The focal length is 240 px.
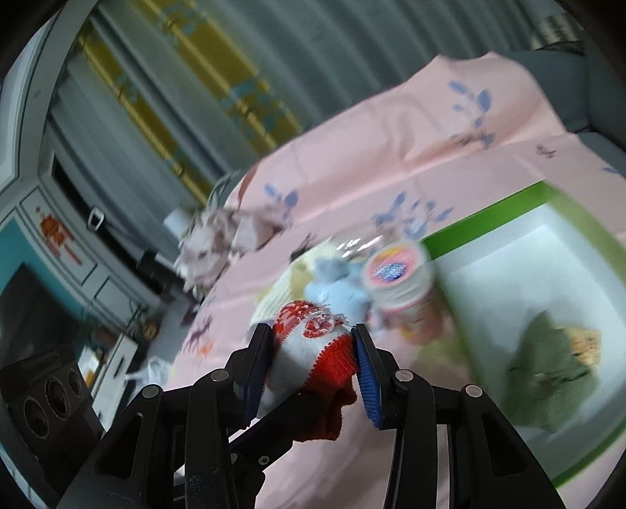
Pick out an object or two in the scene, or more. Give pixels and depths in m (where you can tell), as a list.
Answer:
- pink-labelled jar (399, 289): 0.182 m
- green cloth (547, 360)
- green-rimmed white box (509, 282): 0.205 m

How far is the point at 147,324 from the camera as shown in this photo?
1.911 metres

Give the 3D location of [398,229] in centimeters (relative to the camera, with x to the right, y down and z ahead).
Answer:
(15.2, -6.6, 39.6)

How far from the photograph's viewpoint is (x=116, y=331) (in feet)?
5.432

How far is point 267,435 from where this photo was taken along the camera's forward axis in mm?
80

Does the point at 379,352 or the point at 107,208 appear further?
the point at 107,208

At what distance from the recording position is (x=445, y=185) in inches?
15.45

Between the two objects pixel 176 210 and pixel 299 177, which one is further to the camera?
pixel 176 210

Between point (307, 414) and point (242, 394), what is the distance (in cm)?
3.6

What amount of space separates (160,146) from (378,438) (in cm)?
144.6

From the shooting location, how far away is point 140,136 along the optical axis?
3.205 feet

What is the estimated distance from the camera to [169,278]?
51.14 inches

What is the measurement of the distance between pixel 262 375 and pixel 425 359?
0.654ft

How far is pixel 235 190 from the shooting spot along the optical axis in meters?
0.703

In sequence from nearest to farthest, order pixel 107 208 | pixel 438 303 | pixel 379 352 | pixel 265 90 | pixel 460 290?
pixel 379 352 < pixel 438 303 < pixel 460 290 < pixel 265 90 < pixel 107 208

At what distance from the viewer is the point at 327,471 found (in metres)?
0.184

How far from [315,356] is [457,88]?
608mm

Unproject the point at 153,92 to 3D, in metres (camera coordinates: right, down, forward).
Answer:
(-0.781, -0.865, 0.761)
